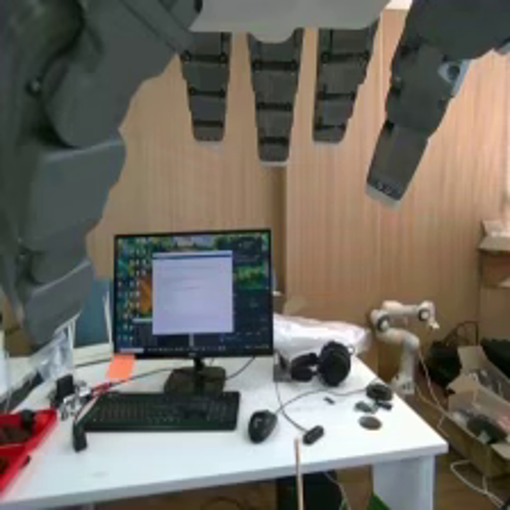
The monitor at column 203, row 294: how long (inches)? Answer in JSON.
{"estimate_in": 21.0}
